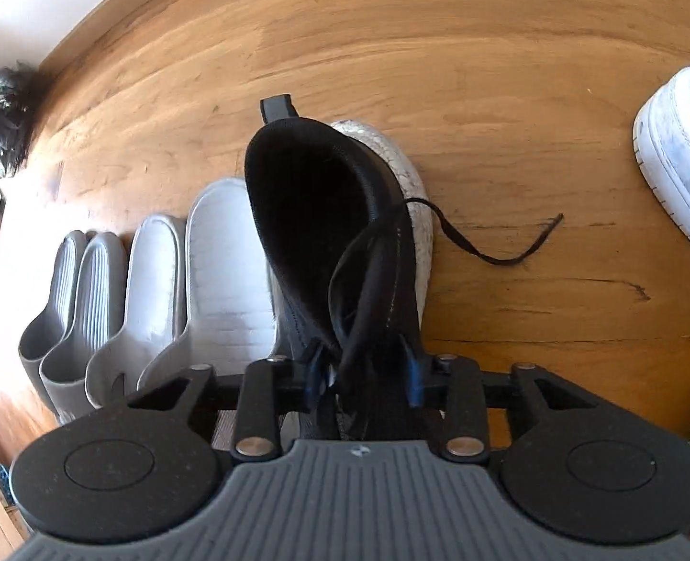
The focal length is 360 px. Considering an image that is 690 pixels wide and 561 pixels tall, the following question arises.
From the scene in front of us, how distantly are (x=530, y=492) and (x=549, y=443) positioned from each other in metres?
0.015

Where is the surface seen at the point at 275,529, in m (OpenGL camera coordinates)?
(-0.010, -0.035, -0.040)

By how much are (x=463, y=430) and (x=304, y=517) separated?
3.8cm

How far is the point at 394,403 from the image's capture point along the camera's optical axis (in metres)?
0.119

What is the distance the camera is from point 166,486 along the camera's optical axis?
0.045m

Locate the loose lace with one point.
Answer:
(500, 262)

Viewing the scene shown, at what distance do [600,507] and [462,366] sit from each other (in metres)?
0.065

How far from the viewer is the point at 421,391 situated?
0.100 meters

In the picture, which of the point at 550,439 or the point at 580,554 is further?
the point at 550,439

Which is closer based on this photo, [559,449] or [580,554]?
[580,554]

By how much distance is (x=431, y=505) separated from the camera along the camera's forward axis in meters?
0.044

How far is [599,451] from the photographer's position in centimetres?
4.8

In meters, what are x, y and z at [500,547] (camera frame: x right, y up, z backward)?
(0.020, -0.036, -0.035)

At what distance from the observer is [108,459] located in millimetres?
49

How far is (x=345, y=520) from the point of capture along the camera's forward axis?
0.139ft

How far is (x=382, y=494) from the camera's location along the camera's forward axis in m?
0.047

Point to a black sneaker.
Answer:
(327, 234)
